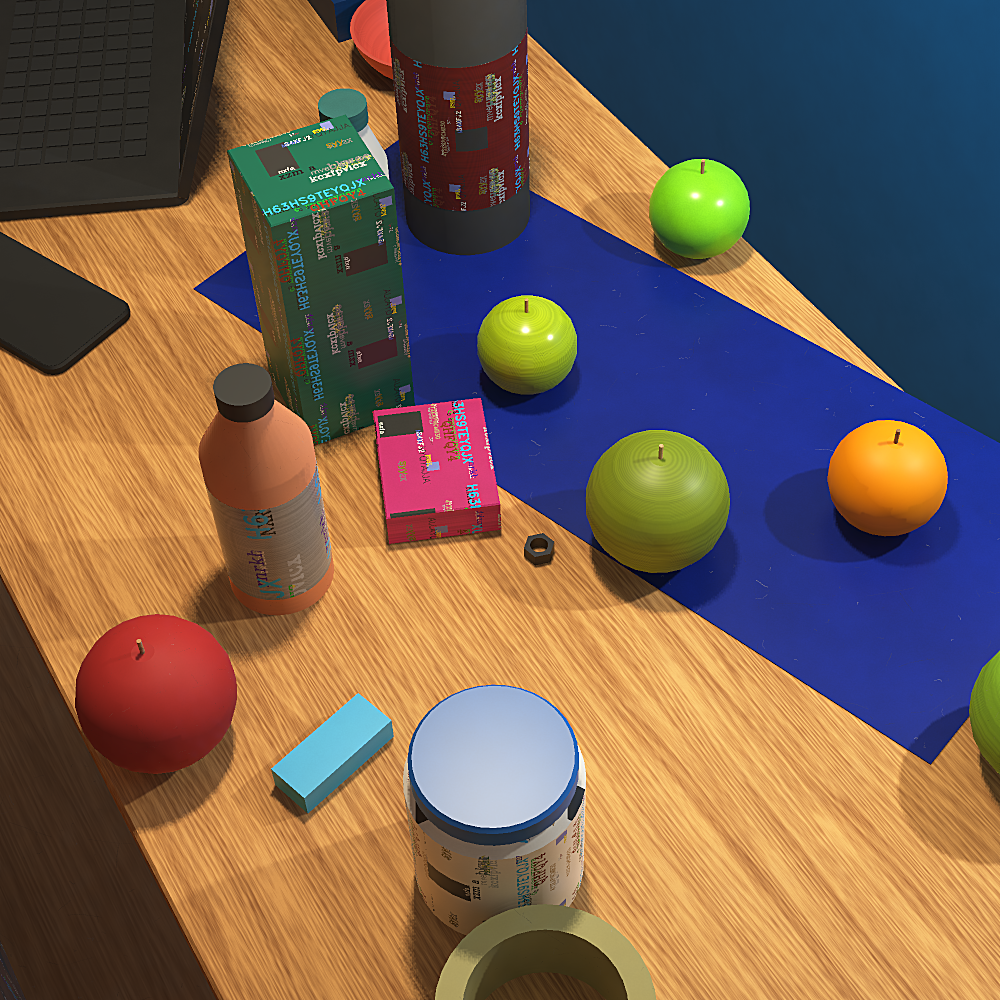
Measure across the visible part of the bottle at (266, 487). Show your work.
Actual size ≈ 5.9 cm
Edge pixels: (210, 502), (318, 475)
Apparent size = √((318 − 210)² + (502 − 475)²) = 111 px
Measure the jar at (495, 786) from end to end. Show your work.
Actual size ≈ 10.7 cm
Edge pixels: (481, 686), (512, 908)
Apparent size = √((512 − 481)² + (908 − 686)²) = 224 px
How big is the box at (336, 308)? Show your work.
Actual size ≈ 19.4 cm
Edge pixels: (302, 128), (359, 428)
Apparent size = √((359 − 302)² + (428 − 128)²) = 305 px
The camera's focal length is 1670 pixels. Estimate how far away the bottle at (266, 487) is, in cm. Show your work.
Distance = focal length × actual size / apparent size = 1670 × 5.9 / 111 = 88.8 cm
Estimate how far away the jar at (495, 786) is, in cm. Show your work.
Distance = focal length × actual size / apparent size = 1670 × 10.7 / 224 = 79.8 cm
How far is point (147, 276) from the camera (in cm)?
114.8
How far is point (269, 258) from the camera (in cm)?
93.9
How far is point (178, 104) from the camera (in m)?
1.250
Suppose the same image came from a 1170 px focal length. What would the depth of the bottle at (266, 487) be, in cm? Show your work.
Distance = focal length × actual size / apparent size = 1170 × 5.9 / 111 = 62.2 cm
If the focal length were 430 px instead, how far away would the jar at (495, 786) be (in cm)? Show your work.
Distance = focal length × actual size / apparent size = 430 × 10.7 / 224 = 20.5 cm
